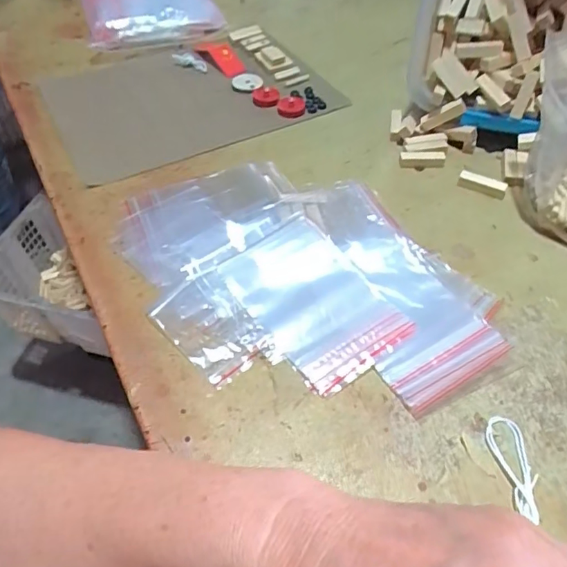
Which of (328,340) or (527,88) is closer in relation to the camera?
(328,340)

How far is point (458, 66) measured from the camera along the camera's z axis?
1.544 ft

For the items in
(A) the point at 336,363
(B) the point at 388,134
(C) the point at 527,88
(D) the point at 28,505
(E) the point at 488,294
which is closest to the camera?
(D) the point at 28,505

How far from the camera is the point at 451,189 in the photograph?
0.445 metres

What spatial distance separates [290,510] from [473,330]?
205 mm

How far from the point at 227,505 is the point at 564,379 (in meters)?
0.241

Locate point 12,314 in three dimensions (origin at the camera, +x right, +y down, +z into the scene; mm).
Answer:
(-535, 62, 986)

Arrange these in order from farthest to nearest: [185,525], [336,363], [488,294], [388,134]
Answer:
[388,134]
[488,294]
[336,363]
[185,525]

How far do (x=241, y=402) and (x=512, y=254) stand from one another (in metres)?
0.243

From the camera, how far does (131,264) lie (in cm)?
38.9

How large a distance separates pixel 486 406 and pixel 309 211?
0.671 ft

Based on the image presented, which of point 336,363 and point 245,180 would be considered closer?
point 336,363

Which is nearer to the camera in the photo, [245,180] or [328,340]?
[328,340]

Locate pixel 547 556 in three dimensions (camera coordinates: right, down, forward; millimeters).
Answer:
(75, 78, 143)

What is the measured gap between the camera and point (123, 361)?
33.6 cm

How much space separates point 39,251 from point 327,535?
102.5 centimetres

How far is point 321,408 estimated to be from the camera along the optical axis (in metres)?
0.315

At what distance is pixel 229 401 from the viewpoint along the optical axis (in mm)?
318

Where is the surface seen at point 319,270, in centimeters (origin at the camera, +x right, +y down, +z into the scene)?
(2.8, -1.0, 38.0)

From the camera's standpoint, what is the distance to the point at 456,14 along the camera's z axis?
0.459 m

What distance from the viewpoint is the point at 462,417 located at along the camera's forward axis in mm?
308

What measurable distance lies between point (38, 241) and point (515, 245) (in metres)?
0.928

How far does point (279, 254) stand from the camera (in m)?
0.391
